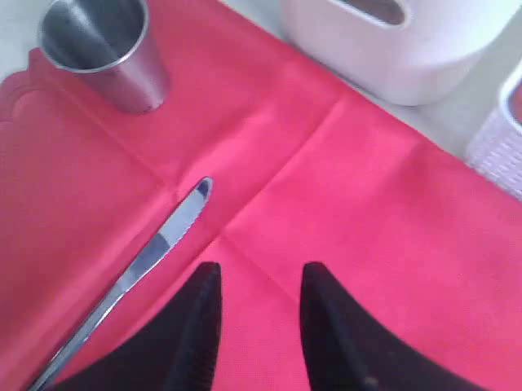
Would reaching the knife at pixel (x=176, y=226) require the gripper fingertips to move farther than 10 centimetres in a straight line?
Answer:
Yes
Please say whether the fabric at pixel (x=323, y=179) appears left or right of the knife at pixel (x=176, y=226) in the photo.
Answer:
Right
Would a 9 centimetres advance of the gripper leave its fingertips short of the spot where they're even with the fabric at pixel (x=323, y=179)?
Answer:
Yes
